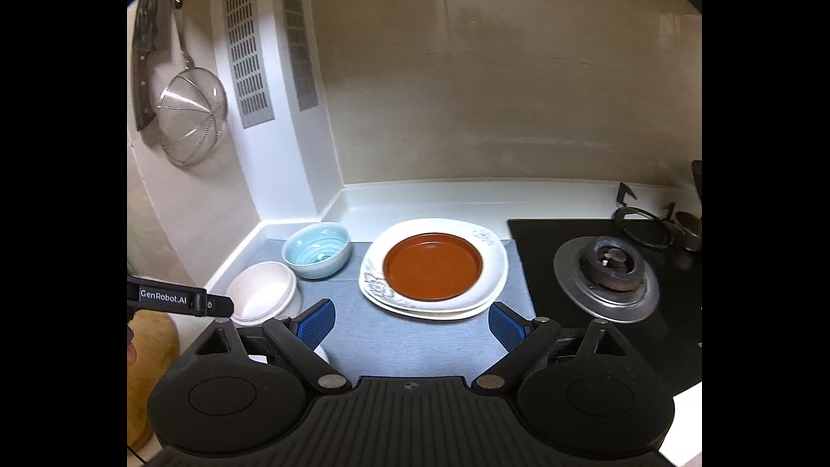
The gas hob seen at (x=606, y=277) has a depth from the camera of 308 millimetres.
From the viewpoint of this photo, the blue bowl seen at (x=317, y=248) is 474 millimetres away.
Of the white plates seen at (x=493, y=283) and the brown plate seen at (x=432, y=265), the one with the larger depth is the brown plate.
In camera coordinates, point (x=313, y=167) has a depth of 476 millimetres.
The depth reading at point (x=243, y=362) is 56 millimetres.
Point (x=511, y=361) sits 65 millimetres from the camera.
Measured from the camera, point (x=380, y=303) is 333 millimetres away.
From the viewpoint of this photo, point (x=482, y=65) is 423 millimetres away.
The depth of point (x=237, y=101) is 366 millimetres.
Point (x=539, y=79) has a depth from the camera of 419 millimetres.
